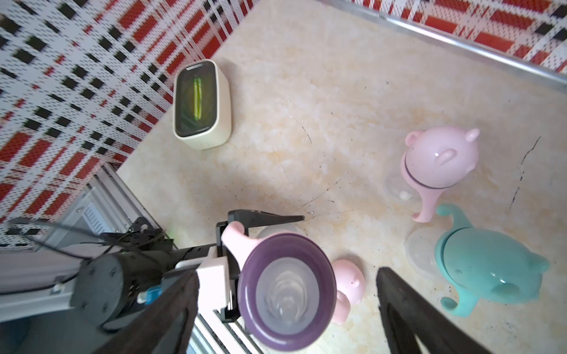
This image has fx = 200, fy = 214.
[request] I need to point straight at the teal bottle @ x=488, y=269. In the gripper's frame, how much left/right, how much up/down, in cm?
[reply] right by 19.3 cm; down by 7.4 cm
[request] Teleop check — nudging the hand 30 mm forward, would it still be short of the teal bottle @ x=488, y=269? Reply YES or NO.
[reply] YES
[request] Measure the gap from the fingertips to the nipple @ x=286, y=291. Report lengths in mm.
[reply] 28 mm
